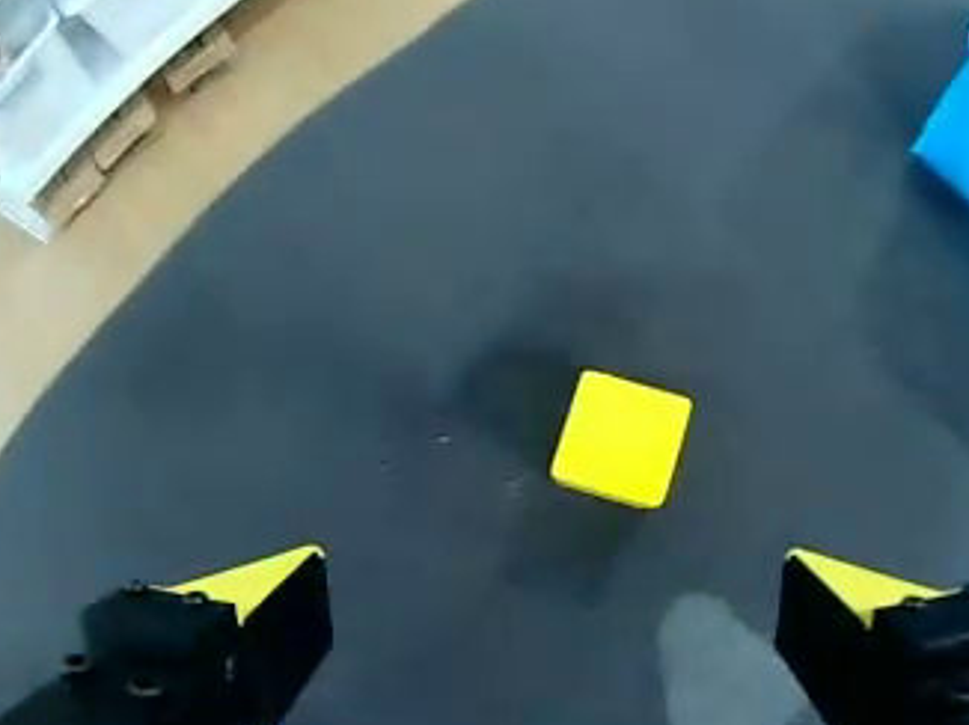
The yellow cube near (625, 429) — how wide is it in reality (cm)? 3.0 cm
